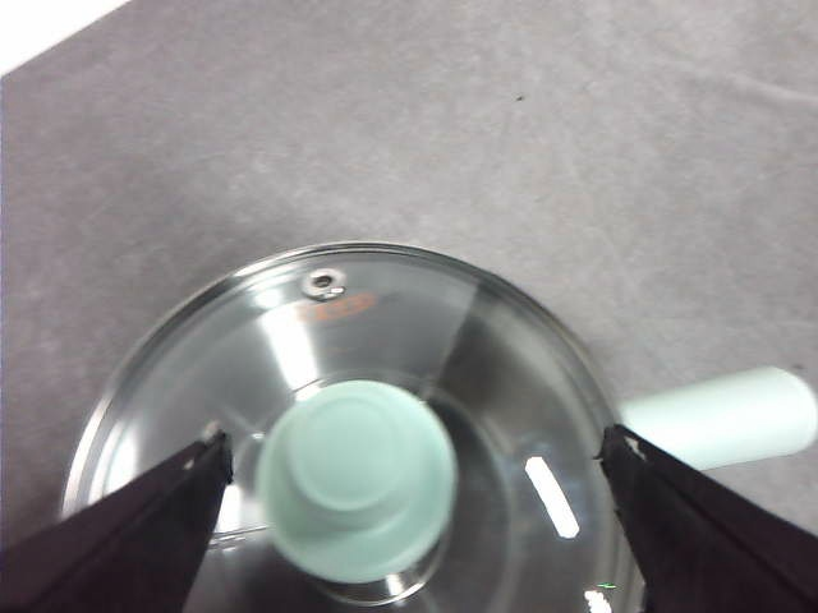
How far are the gripper fingertips from the mint-green knob? Measure in inches.
About 0.6 inches
